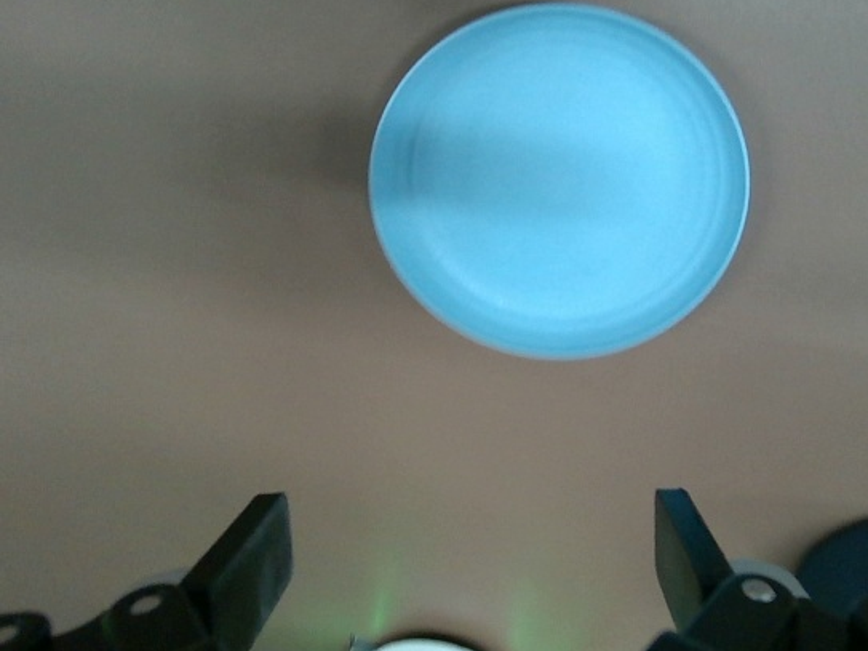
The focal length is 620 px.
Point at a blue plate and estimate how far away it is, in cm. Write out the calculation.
Location: (560, 167)
Edge pixels: (370, 180), (748, 180)
Size in the image = 748 − 370 = 378 px
Real size ≈ 20.0 cm
Depth = focal length × real size / size in the image = 620 × 20.0 / 378 = 32.8 cm
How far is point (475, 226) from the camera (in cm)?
35.9
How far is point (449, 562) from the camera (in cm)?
52.4
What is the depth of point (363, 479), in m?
0.481
